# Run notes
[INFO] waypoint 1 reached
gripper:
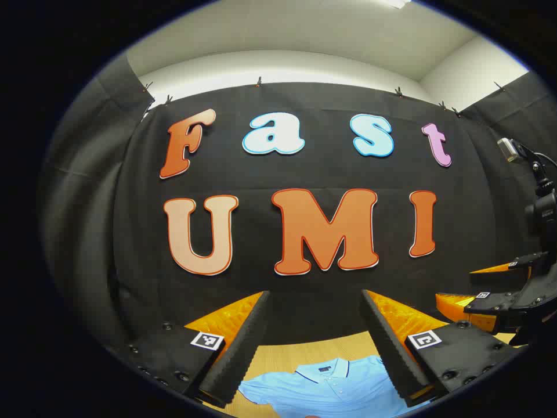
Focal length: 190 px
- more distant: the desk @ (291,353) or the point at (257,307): The desk @ (291,353)
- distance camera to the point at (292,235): 22.7 in
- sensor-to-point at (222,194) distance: 24.5 in
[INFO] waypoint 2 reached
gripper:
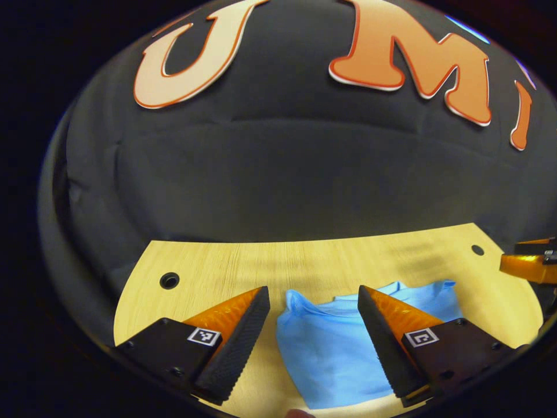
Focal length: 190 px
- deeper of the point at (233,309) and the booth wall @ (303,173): The booth wall @ (303,173)
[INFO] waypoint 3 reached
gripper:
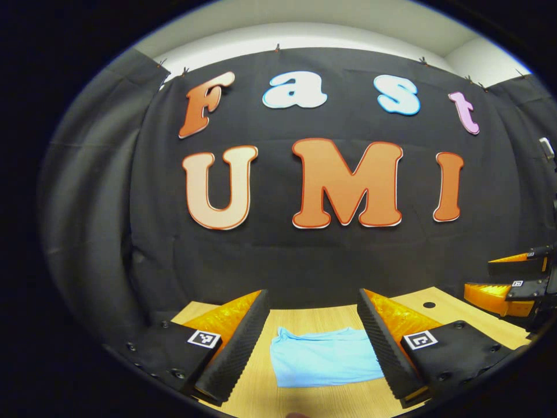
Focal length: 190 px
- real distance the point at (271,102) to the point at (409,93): 20.6 in
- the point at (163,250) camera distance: 26.5 in
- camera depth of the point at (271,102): 21.7 in
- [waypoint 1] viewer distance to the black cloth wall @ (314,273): 22.1 in
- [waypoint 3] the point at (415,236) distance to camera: 19.5 in
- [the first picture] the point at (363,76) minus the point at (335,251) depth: 7.0 in
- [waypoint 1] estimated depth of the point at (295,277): 22.3 in
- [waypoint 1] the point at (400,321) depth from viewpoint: 2.9 in
